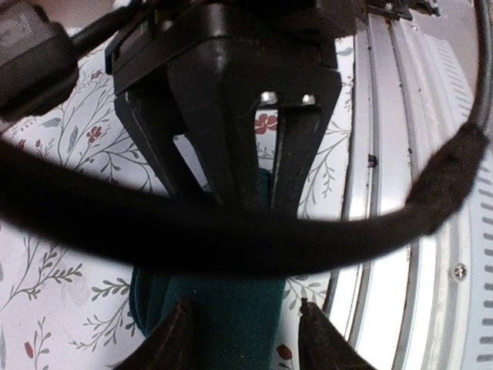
The displacement from the fingertips to the teal fabric @ (236, 312) in the end-effector frame is 0.3 cm left, 0.4 cm up and 0.2 cm back.
